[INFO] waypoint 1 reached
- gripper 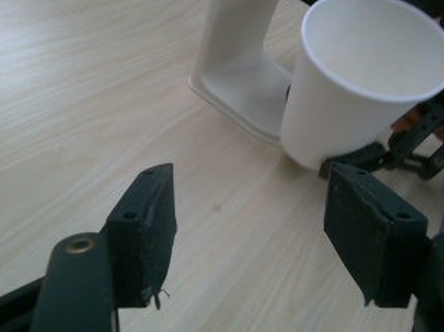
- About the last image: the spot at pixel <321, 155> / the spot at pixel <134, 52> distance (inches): 8.1
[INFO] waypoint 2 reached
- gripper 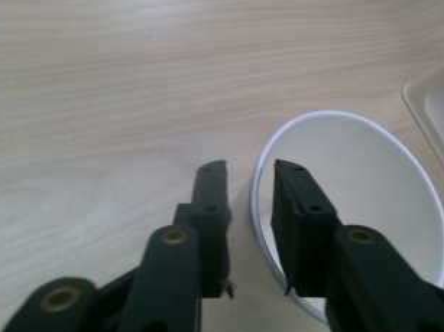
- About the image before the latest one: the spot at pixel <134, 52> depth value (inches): 11.9
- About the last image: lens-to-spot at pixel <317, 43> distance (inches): 10.1
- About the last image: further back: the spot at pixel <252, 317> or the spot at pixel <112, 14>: spot at pixel <112, 14>
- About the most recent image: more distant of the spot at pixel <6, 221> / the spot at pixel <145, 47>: spot at pixel <145, 47>
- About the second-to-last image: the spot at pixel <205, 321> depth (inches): 7.2
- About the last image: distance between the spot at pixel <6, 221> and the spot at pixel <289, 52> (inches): 8.6
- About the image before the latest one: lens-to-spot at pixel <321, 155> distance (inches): 8.5
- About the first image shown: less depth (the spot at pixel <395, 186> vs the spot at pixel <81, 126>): spot at pixel <81, 126>
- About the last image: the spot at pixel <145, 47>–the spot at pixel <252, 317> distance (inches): 7.2
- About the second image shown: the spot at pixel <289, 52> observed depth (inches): 9.7
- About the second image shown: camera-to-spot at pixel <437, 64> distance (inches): 11.7
